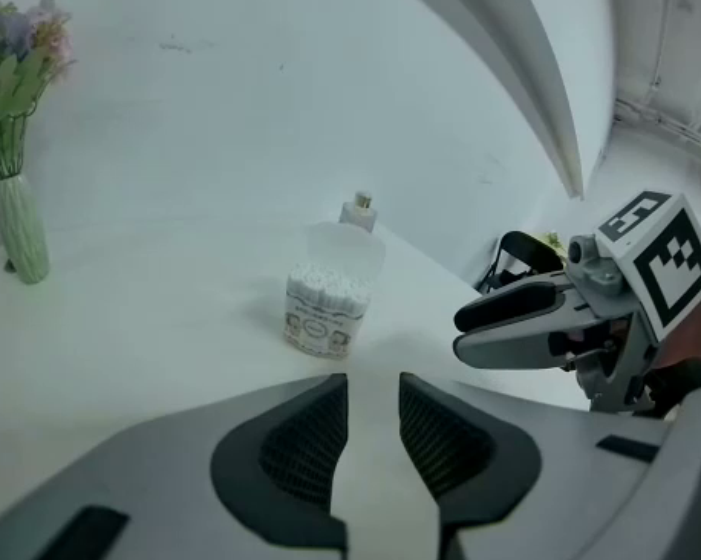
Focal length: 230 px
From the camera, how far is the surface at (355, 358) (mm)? 241mm
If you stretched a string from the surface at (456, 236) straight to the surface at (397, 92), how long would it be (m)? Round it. 0.69m
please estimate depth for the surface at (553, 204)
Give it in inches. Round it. 72in
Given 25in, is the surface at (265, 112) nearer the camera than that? yes
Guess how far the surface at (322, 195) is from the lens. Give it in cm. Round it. 49cm
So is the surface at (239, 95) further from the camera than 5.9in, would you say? yes
